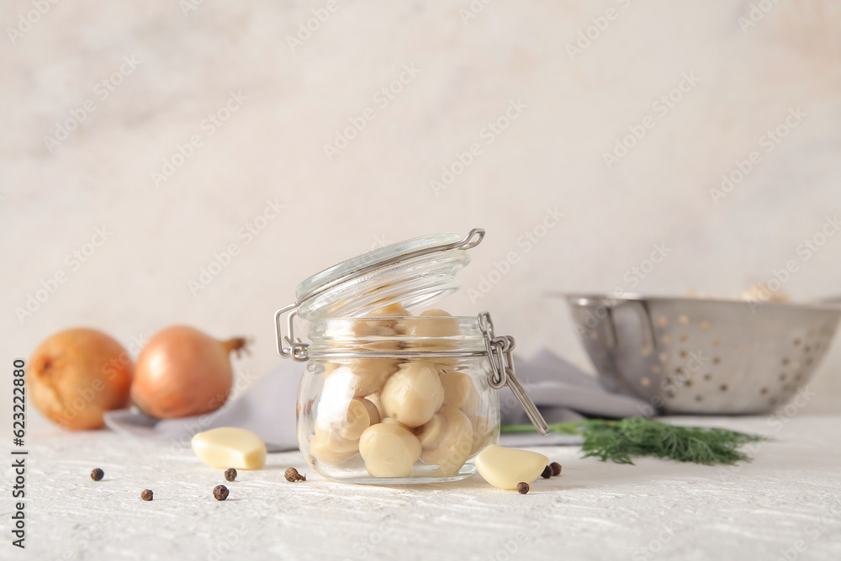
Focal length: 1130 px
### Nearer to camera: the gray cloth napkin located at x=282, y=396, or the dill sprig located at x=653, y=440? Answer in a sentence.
Comparing how far the gray cloth napkin located at x=282, y=396 and the dill sprig located at x=653, y=440 are from the camera, the nearer is the dill sprig.

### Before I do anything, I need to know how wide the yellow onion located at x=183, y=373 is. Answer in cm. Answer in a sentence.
Measured across, the yellow onion located at x=183, y=373 comes to 6.0 cm.

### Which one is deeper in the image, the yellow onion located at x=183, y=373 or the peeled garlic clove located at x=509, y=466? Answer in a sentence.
Comparing how far the peeled garlic clove located at x=509, y=466 and the yellow onion located at x=183, y=373 are from the camera, the farther is the yellow onion.

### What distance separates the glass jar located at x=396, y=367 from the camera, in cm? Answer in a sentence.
The z-distance from the camera to the glass jar located at x=396, y=367 is 50.7 cm.

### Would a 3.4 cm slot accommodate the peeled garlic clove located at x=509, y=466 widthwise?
Yes

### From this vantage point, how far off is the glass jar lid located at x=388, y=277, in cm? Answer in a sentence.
The distance between the lens and the glass jar lid located at x=388, y=277 is 50.8 cm.

